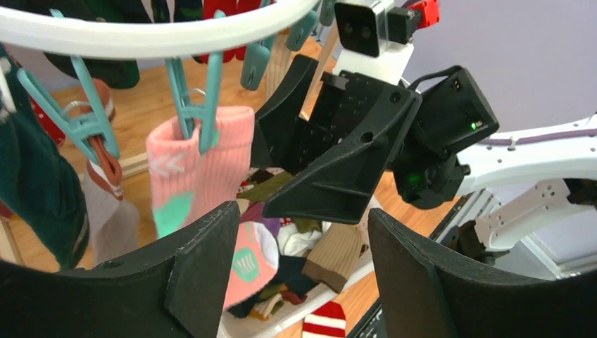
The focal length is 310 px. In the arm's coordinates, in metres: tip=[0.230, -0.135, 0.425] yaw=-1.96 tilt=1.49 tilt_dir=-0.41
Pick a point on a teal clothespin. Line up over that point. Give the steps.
Teal clothespin: pixel (210, 105)
Going straight down, the gripper lands at: (220, 326)
Gap right in the picture ≈ -0.055 m
Gap up in the picture ≈ 0.052 m
Picture right, in the arm's axes = (cos(yaw), sin(yaw)) = (cos(-1.96), sin(-1.96)) = (-0.379, -0.925)
Picture up, in the arm's axes = (-sin(yaw), cos(yaw)) = (0.925, -0.379)
Move = gap right · picture right + gap up · picture up = -0.055 · (-0.379, -0.925) + 0.052 · (0.925, -0.379) = (0.069, 0.031) m
Target = tip + move = (0.230, -0.135) + (0.069, 0.031) = (0.299, -0.104) m
Length of the move = √(0.069² + 0.031²) = 0.076 m
Lined up before moving (within 0.02 m)? 0.076 ≥ 0.02, so no
